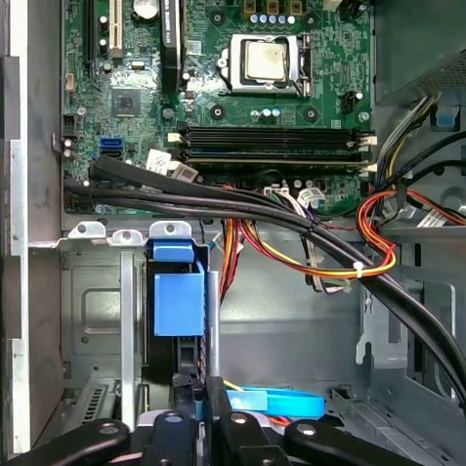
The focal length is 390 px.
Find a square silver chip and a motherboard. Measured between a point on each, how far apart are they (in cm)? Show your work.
Square silver chip: pixel (266, 58), depth: about 29.9 cm
Motherboard: pixel (250, 90), depth: about 30.0 cm
Offset in the image plane: about 2.8 cm
Depth offset = 30.0 - 29.9 = 0.1 cm
Total distance = sqrt(offset in the image plane^2 + depth offset^2) = sqrt(2.8^2 + 0.1^2) = 2.8 cm
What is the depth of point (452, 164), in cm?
32.2
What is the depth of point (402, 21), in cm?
28.3
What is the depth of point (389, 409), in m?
0.290
